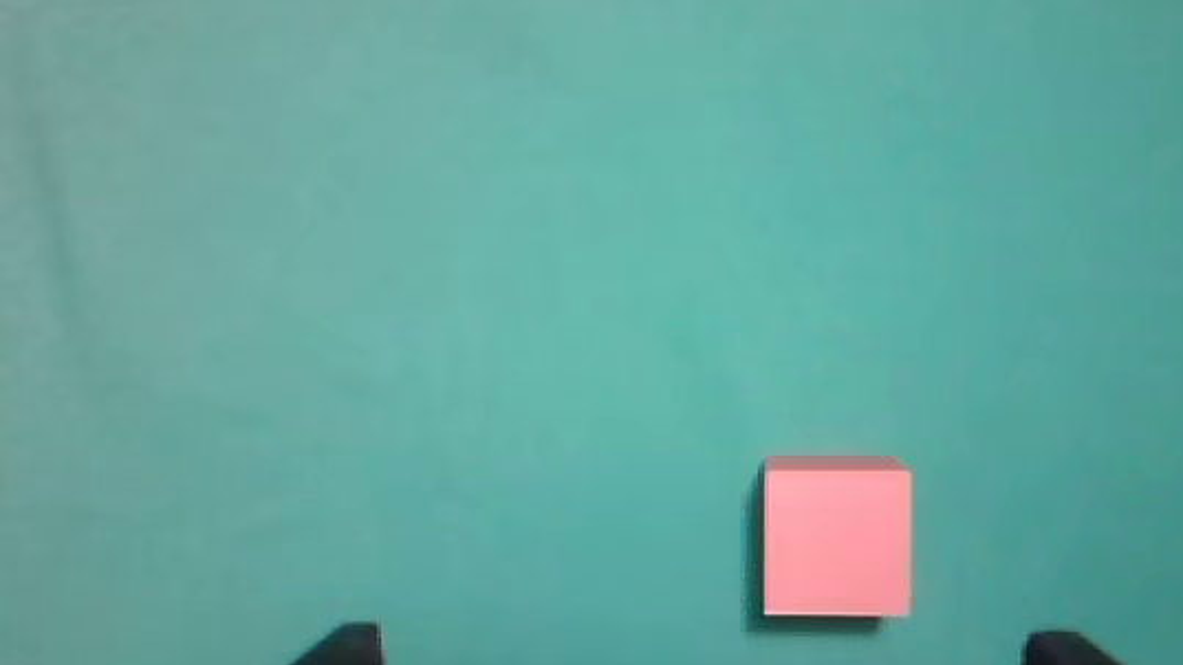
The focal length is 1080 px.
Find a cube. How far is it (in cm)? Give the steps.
Position in the image: (840, 520)
Edges: (762, 535), (910, 538)
Apparent size = √((910 - 762)² + (538 - 535)²) = 148 px
True size ≈ 3.0 cm
Depth = focal length × true size / apparent size = 1080 × 3.0 / 148 = 21.9 cm
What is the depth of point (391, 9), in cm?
24.7
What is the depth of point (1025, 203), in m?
0.24
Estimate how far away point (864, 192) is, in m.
0.24
